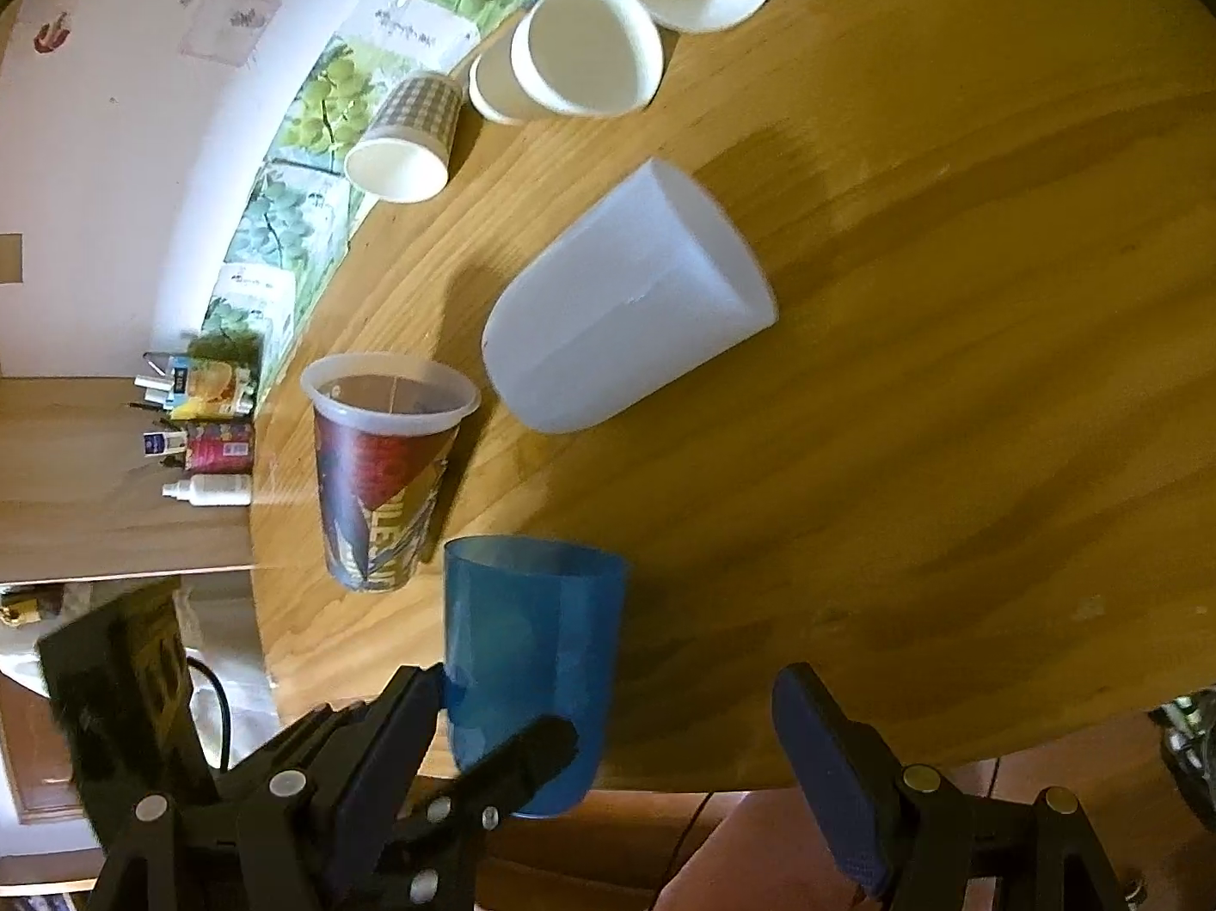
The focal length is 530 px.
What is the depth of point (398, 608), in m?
0.32
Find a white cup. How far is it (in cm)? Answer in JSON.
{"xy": [653, 282], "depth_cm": 13.1}
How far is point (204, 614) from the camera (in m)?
0.60
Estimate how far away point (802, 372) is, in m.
0.15
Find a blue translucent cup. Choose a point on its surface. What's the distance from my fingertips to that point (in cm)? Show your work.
Where the fingertips would meet: pixel (612, 677), depth ≈ 12.9 cm
Blue translucent cup: pixel (534, 612), depth ≈ 15.5 cm
Ahead = object depth - fingertip depth = 15.5 - 12.9 = 2.6 cm
Right of the fingertips ≈ -2.3 cm
Down from the fingertips ≈ -1.2 cm
Total distance = √(ahead² + right² + down²) = √(2.6² + (-2.3)² + (-1.2)²) = 3.7 cm
